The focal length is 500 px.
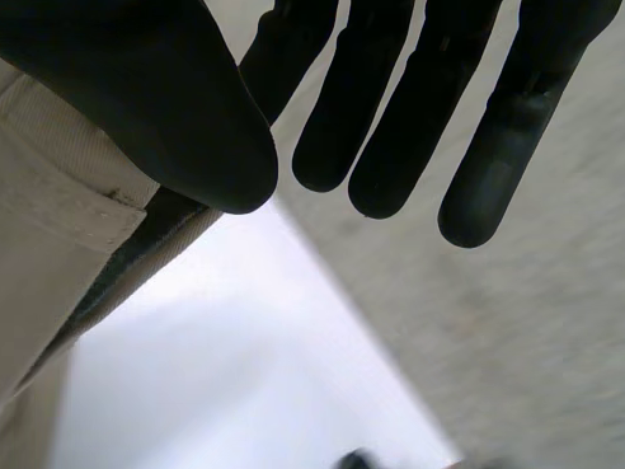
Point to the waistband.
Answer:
[40, 190]

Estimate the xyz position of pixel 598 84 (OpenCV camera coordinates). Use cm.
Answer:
(34.1, -17.8, 58.7)

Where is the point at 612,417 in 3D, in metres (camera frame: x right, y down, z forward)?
(0.390, 0.238, 0.644)

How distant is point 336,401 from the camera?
587 mm

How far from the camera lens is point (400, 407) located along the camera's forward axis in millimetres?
695

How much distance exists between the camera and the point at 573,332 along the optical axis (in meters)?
0.65

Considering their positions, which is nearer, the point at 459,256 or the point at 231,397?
the point at 231,397

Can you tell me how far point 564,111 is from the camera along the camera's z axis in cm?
60.6

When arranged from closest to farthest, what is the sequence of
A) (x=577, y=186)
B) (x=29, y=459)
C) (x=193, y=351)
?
1. (x=29, y=459)
2. (x=193, y=351)
3. (x=577, y=186)

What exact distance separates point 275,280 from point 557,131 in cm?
39.8

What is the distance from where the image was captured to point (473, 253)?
68.0 centimetres

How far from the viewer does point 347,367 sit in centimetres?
65.0

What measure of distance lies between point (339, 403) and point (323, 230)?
0.884 ft

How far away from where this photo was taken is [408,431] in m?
0.67

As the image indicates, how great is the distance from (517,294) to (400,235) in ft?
0.57

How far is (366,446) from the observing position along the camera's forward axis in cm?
57.8

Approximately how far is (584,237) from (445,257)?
17.6cm

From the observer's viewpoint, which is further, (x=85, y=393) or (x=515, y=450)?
(x=515, y=450)
